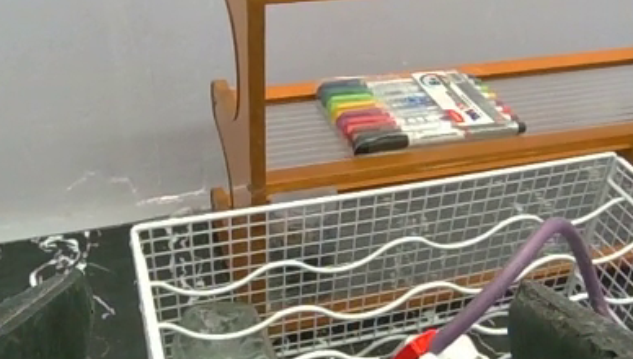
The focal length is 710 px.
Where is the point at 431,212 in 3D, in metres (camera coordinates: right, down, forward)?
(0.086, 0.026, 0.533)

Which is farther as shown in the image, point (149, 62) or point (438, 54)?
point (438, 54)

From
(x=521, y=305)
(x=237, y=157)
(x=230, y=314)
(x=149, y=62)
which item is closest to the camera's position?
(x=521, y=305)

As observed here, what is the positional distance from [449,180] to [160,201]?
32.8 cm

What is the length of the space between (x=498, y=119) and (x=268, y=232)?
0.20m

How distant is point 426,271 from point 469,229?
4.8 cm

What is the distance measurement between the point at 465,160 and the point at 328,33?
22.0 cm

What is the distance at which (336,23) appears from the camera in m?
0.68

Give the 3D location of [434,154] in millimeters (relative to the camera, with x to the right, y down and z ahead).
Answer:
(87, -18, 524)

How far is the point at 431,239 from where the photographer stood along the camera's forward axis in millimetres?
537

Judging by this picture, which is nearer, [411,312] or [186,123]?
[411,312]

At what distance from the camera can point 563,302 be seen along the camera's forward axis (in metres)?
0.13

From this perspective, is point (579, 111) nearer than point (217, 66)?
Yes

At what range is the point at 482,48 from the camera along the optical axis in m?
0.74

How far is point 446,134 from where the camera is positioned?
1.750ft

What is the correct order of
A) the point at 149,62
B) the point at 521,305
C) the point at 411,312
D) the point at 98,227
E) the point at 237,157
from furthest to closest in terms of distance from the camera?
1. the point at 98,227
2. the point at 149,62
3. the point at 411,312
4. the point at 237,157
5. the point at 521,305

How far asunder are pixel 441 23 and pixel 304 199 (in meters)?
0.30

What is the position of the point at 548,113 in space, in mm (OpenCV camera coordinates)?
(193, -54, 591)

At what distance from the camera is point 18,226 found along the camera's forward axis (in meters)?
0.68

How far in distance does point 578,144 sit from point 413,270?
16.0cm

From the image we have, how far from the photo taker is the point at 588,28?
76.6 cm

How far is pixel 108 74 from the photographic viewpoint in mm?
637

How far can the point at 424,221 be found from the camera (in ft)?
1.73
